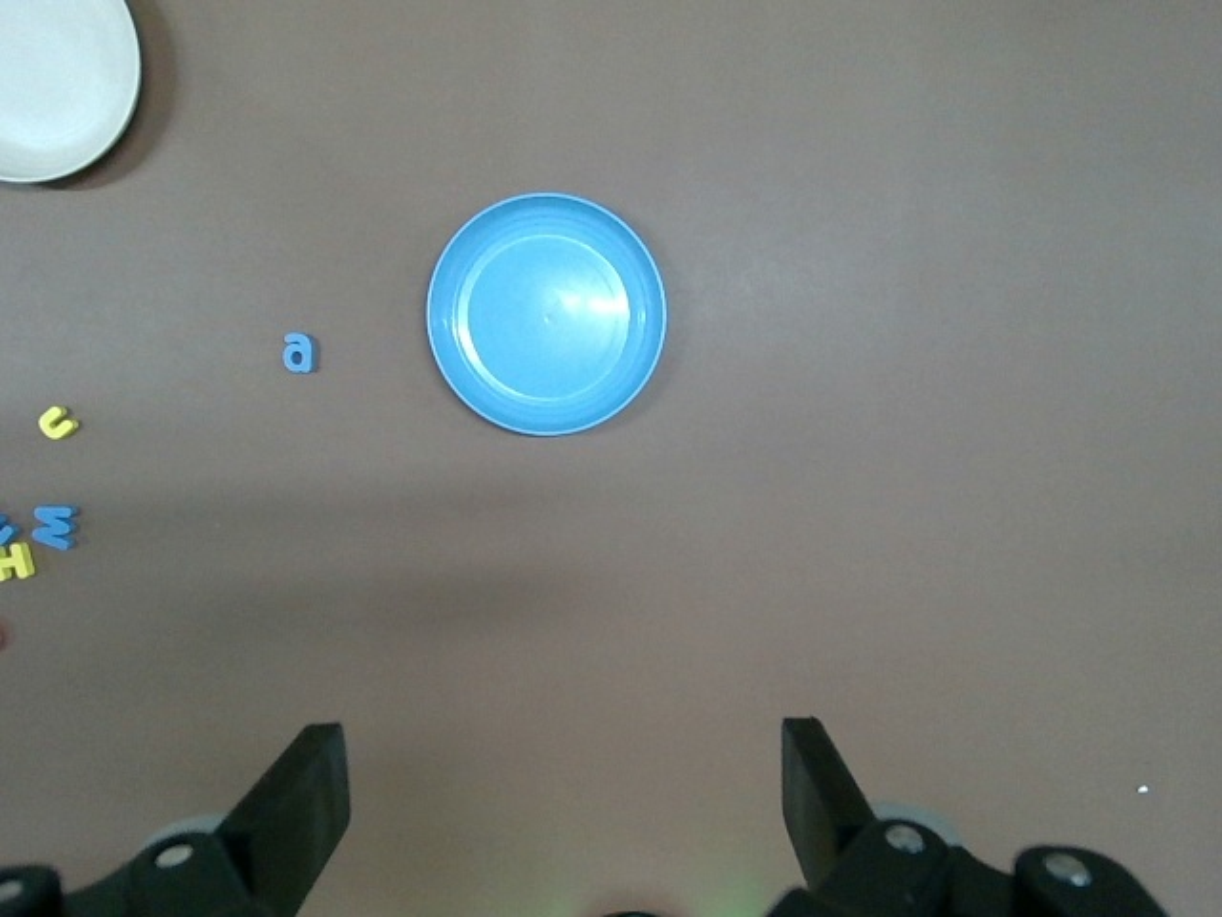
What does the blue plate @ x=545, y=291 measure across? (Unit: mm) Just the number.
196
